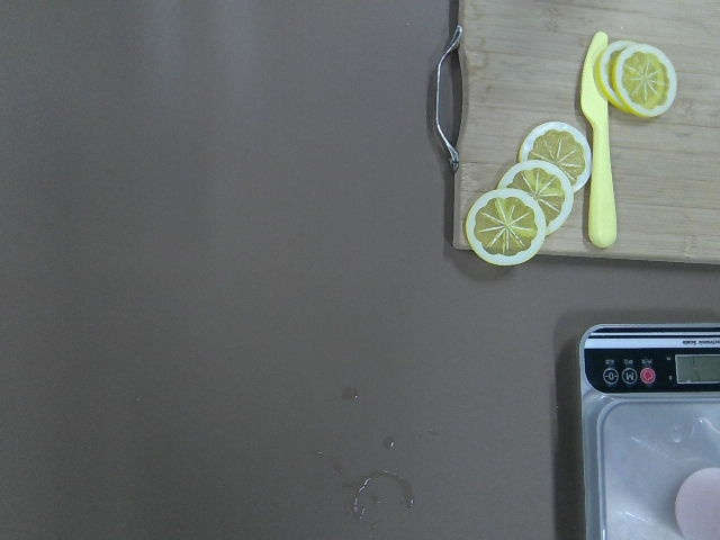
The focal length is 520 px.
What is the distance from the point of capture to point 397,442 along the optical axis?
0.389 metres

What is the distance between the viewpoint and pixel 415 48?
1.367 feet

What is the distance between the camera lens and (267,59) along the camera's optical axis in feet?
1.333

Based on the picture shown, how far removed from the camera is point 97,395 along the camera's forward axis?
37.2 centimetres

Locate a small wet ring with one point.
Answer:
[381, 495]

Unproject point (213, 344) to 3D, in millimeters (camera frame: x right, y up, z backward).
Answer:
(-108, -52, -383)

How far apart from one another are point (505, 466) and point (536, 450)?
26mm

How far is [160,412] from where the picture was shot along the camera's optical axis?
0.375 metres

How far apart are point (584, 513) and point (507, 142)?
0.279m

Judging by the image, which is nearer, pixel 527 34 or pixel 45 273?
pixel 45 273

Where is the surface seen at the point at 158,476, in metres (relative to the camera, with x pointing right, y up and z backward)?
(-0.144, -0.144, -0.371)

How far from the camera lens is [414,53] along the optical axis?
0.416 m

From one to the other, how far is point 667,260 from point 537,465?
0.189 m

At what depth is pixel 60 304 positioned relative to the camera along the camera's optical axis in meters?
0.375

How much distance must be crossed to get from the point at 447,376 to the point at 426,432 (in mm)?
44

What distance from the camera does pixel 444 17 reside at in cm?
42.2

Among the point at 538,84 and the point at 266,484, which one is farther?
the point at 538,84
